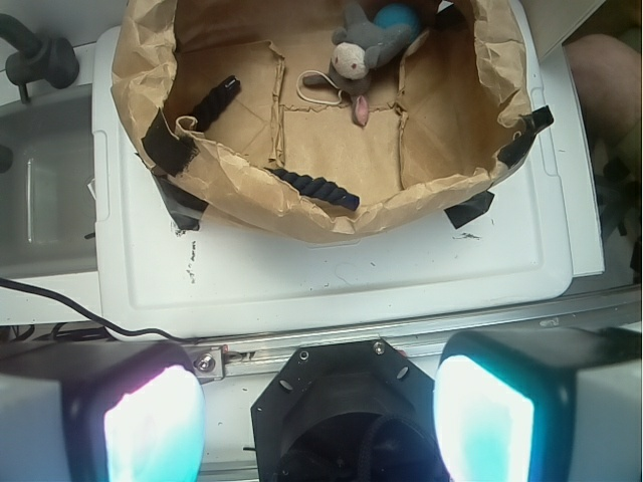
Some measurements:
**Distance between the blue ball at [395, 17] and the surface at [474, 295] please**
Best guess: 0.240 m.

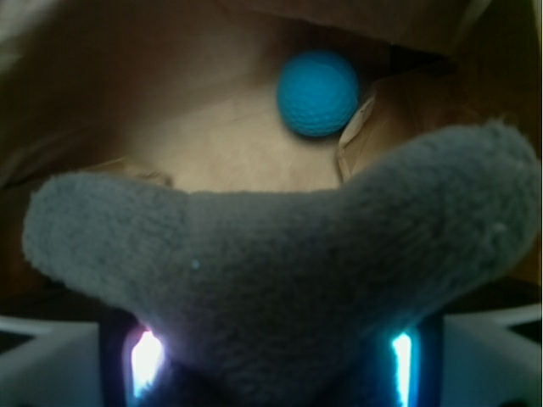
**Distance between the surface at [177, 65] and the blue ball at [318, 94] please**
Best guess: 0.072 m.

